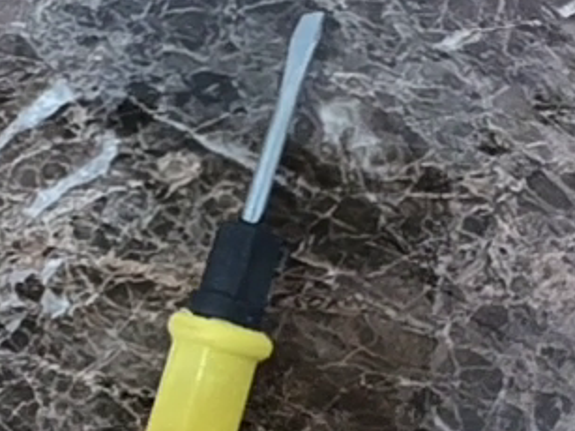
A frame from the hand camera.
Query: Would the spot at pixel (184, 102) be more than 300 millimeters from the camera in this shot? Return a boolean.
Result: False
Query: what is distance of the spot at pixel (51, 401) to the camera
Answer in millimetres. A rough figure will do. Reply in plain English.
Result: Estimated at 118 millimeters.
Query: Quick one: depth of the spot at pixel (368, 349) (millimetres)? A rough figure will do. Reply in plain English.
Result: Somewhere near 130 millimeters.
Query: How far into the scene is the spot at pixel (162, 353), counting from the camera (millimetres)? A rough figure will do. Reply in plain English.
Result: I'd estimate 123 millimeters.
Query: In this picture, how far from the camera is the spot at pixel (353, 300) (millimetres)? A rough figure will do. Reply in plain English.
Result: Depth: 131 millimeters.
Query: Camera-to-spot at pixel (212, 192) range (millimetres)? A rough figure will do. Reply in plain English.
Result: It's about 131 millimeters away.
